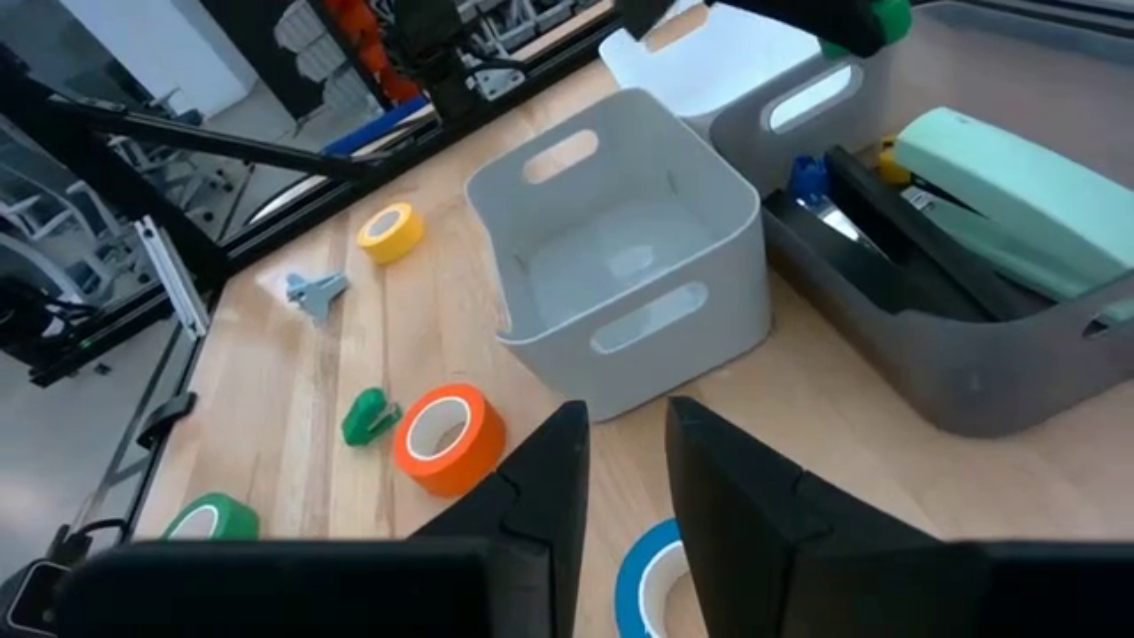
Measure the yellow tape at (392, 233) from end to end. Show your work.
Real size ≈ 5.6 cm
Edge pixels: (370, 254), (412, 211)
Size in pixels = sqrt((412 - 370)^2 + (254 - 211)^2) = 60 px
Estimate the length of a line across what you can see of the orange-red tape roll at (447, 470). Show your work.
Real size ≈ 5.7 cm
Edge pixels: (412, 477), (487, 402)
Size in pixels = sqrt((487 - 412)^2 + (477 - 402)^2) = 106 px
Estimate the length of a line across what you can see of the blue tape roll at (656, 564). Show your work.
Real size ≈ 2.1 cm
Edge pixels: (620, 568), (670, 586)
Size in pixels = sqrt((670 - 620)^2 + (586 - 568)^2) = 53 px
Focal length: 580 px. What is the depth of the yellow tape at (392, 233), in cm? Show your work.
Distance = focal length * real size / size in pixels = 580 * 5.6 / 60 = 54.1 cm
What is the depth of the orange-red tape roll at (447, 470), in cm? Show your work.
Distance = focal length * real size / size in pixels = 580 * 5.7 / 106 = 31.2 cm
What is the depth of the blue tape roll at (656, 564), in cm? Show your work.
Distance = focal length * real size / size in pixels = 580 * 2.1 / 53 = 23.0 cm
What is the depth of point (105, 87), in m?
4.075
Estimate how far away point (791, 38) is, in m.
0.454
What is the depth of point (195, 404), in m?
0.522
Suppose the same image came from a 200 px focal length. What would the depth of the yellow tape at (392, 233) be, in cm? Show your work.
Distance = focal length * real size / size in pixels = 200 * 5.6 / 60 = 18.7 cm
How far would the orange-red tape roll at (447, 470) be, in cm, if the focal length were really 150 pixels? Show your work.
Distance = focal length * real size / size in pixels = 150 * 5.7 / 106 = 8.1 cm
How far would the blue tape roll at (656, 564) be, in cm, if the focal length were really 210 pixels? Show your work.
Distance = focal length * real size / size in pixels = 210 * 2.1 / 53 = 8.3 cm
